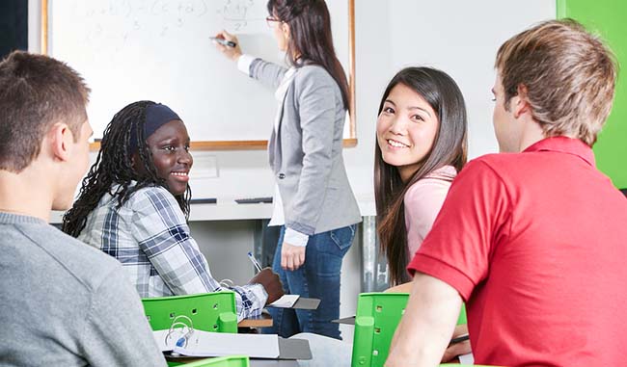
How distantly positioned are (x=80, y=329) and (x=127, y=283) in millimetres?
91

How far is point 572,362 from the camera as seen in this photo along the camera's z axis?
1.11 metres

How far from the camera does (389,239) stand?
209 centimetres

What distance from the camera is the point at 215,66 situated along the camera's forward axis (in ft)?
12.7

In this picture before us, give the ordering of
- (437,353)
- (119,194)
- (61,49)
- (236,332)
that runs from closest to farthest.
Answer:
1. (437,353)
2. (236,332)
3. (119,194)
4. (61,49)

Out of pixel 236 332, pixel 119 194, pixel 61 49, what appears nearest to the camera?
pixel 236 332

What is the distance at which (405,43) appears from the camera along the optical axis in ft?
13.0

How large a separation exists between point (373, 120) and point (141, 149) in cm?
202

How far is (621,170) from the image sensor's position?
4.14m

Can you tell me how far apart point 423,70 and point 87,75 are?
2.16m

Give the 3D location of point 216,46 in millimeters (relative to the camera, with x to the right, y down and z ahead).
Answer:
(-480, -678, 3865)

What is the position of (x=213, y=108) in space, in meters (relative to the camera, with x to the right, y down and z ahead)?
(-0.49, -0.37, 3.86)

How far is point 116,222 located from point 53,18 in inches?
85.1

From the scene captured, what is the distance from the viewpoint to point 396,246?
6.84 ft

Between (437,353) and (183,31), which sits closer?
(437,353)

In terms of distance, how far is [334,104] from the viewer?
2.90 metres

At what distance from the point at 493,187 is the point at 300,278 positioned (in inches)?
72.4

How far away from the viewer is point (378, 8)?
397 cm

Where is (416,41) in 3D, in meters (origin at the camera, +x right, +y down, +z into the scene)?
(0.52, -0.72, 3.99)

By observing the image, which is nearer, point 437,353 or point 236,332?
point 437,353

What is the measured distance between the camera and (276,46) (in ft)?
12.8

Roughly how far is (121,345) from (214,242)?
285 centimetres

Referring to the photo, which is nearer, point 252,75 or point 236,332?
point 236,332
